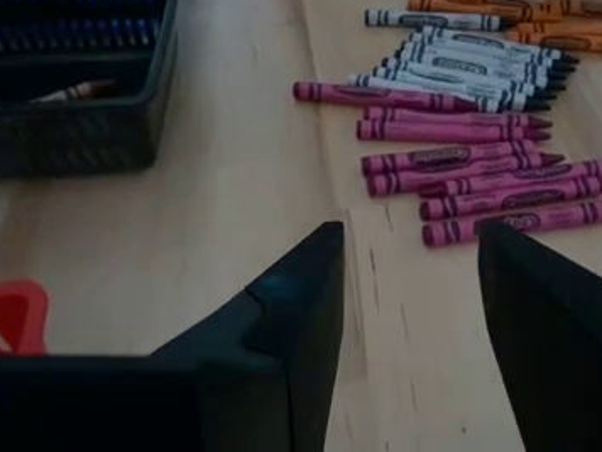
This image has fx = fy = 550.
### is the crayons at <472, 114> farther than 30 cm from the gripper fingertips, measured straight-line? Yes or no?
no

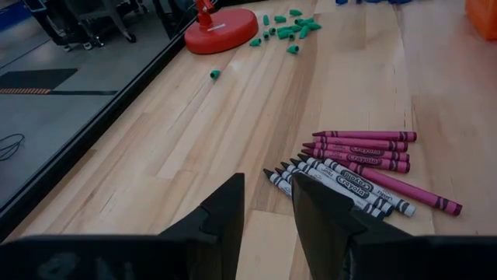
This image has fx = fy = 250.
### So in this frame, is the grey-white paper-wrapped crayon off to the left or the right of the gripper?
right

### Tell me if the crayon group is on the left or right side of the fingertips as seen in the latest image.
right

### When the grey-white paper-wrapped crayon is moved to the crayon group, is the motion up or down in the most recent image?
up

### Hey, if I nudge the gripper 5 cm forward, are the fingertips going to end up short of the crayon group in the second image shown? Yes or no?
yes

